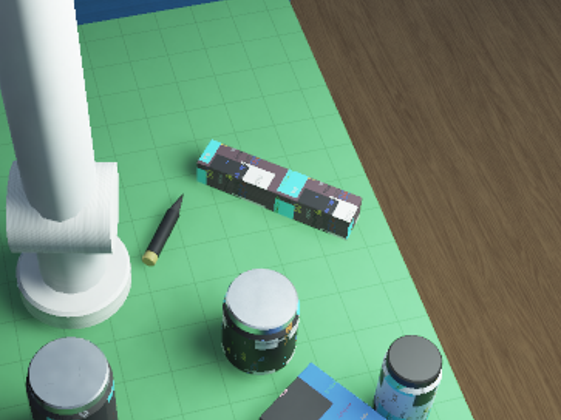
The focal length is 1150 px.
When you look at this photo, can you tell me which of the two, point (419, 31) or the jar near (408, 382), is positioned farther away from the camera that took it?
Point (419, 31).
Are the camera and point (121, 294) separated by more than 10 feet?
No.
For this image, determine the depth of point (84, 354). A rough figure will do.
About 4 feet.
Distance of point (217, 159) from the lens? A rough figure will do.
About 5 feet.
Point (367, 138) is less than 3 feet from camera, true?
No.
Distance, the jar near (408, 382) to point (462, 190)? A rough figure will do.
About 4 feet.
